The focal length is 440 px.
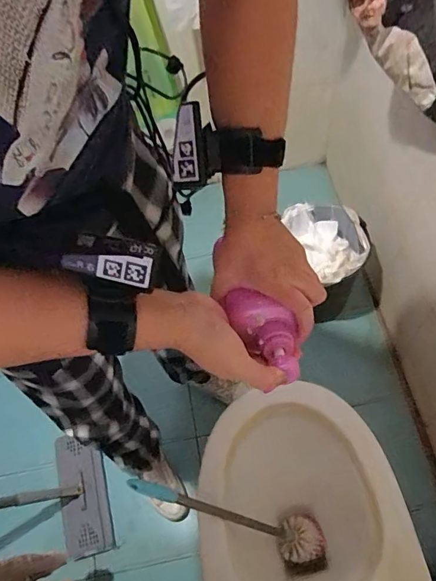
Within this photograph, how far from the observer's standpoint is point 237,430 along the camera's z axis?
2.558 feet

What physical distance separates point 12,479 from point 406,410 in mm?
1110

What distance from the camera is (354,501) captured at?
76.9cm

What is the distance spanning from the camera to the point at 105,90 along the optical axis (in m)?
0.358

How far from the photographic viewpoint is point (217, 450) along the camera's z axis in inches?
30.36

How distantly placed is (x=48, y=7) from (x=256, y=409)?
66.4 centimetres

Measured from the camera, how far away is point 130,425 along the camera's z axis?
934mm

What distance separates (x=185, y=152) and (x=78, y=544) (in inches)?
39.99

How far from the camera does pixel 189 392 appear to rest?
122.8 centimetres

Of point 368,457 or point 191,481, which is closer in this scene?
point 368,457

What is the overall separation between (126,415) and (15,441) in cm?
55.7

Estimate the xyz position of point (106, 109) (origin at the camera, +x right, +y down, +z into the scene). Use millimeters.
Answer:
(-82, -132, 367)

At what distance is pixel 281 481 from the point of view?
0.756 metres

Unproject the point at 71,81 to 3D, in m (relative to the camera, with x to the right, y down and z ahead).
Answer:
(-0.082, -0.116, 0.283)

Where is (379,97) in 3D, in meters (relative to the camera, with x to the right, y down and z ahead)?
(0.392, -0.448, 1.106)

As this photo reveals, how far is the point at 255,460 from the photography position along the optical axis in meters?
0.762

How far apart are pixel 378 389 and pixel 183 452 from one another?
0.561m

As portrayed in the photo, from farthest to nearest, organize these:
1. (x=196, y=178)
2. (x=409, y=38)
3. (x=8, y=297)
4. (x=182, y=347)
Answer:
(x=409, y=38) > (x=196, y=178) > (x=182, y=347) > (x=8, y=297)

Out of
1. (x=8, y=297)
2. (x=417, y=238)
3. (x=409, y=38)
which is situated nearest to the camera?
(x=8, y=297)

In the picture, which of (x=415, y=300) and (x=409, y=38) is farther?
(x=415, y=300)

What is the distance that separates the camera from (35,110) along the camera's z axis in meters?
0.271

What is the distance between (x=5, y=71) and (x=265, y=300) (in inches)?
10.26

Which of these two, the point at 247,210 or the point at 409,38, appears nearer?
the point at 247,210
